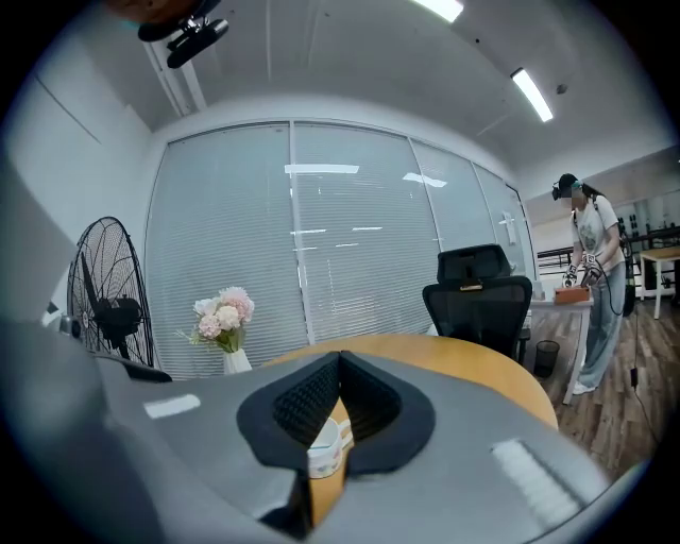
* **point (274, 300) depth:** 877mm
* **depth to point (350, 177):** 1054mm
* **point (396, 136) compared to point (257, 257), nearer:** point (257, 257)
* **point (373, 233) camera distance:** 1057mm
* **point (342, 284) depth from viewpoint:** 977mm
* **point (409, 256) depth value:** 1115mm
